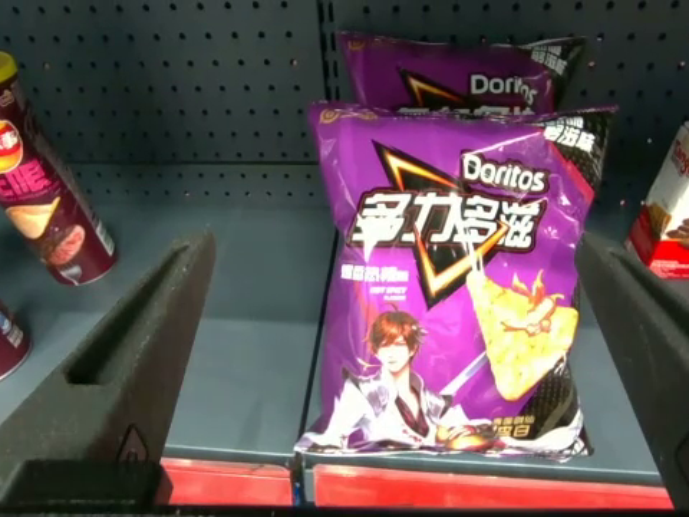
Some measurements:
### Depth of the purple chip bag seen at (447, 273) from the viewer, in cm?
Roughly 28.7 cm

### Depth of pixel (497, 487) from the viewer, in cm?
Roughly 32.1 cm

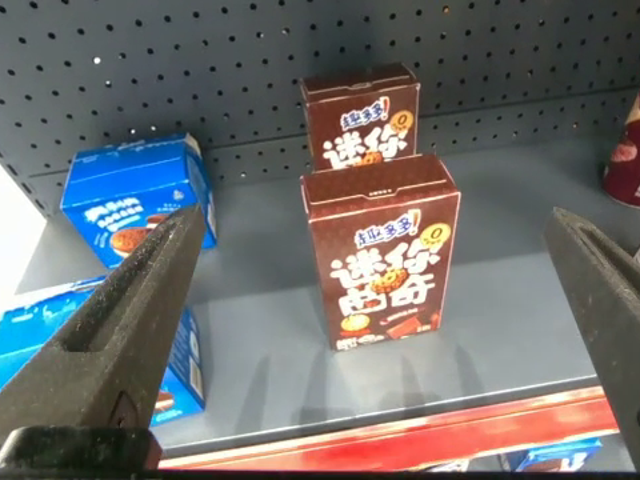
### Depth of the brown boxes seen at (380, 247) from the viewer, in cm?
Roughly 29.3 cm

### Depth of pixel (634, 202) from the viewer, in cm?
Roughly 42.2 cm

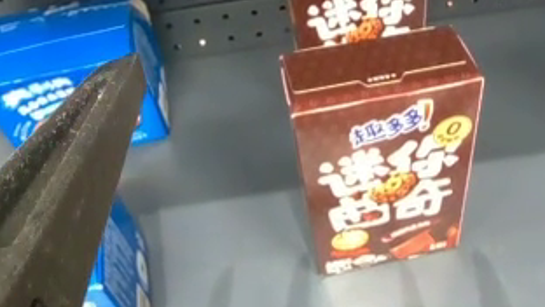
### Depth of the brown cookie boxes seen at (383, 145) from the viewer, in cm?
Roughly 29.6 cm

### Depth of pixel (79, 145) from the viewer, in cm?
Roughly 9.8 cm

